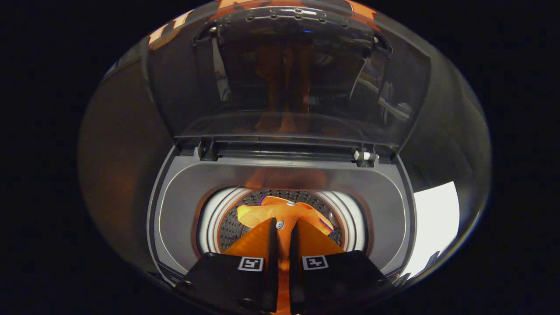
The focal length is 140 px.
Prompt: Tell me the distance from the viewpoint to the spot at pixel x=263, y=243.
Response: ~3.6 inches

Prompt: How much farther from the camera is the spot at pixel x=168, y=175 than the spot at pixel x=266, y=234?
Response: ~1.9 inches

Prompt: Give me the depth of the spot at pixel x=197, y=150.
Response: ~7.0 inches

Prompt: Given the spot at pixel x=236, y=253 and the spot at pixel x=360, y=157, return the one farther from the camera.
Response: The spot at pixel x=360, y=157

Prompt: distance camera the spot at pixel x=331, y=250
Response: ~3.0 inches

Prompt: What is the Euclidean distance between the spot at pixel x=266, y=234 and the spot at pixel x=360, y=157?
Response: ~8.3 inches

